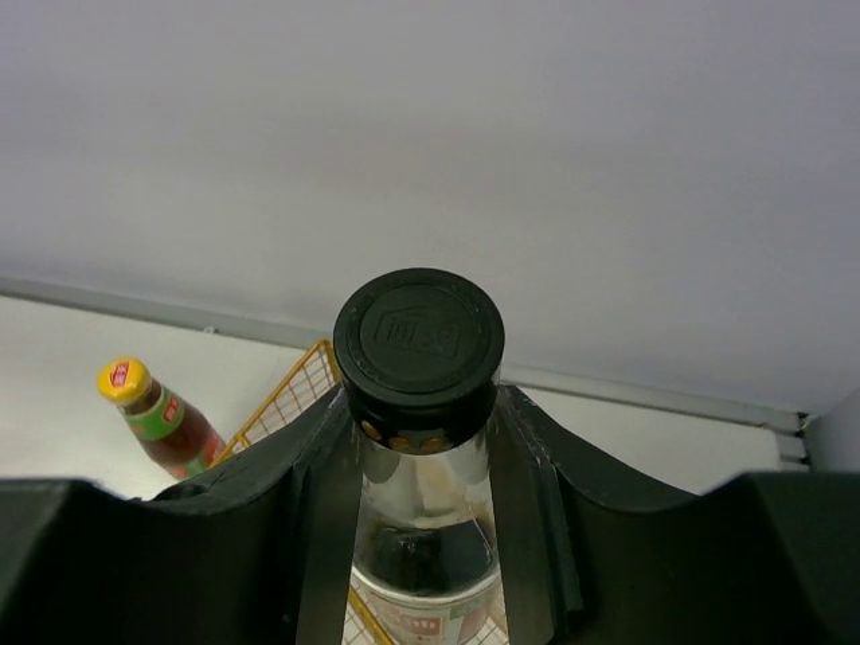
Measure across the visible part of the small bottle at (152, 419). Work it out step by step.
Physical span ~ 4.3 cm
Edges: (135, 437), (178, 395)
Apparent span = sqrt((178 - 135)**2 + (437 - 395)**2) = 60 px
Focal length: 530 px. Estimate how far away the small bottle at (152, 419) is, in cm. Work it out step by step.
Distance = focal length * physical span / apparent span = 530 * 4.3 / 60 = 38.0 cm
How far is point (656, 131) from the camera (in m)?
0.349
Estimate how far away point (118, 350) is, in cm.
60.1
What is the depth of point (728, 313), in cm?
46.6
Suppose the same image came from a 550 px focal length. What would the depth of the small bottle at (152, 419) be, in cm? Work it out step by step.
Distance = focal length * physical span / apparent span = 550 * 4.3 / 60 = 39.4 cm
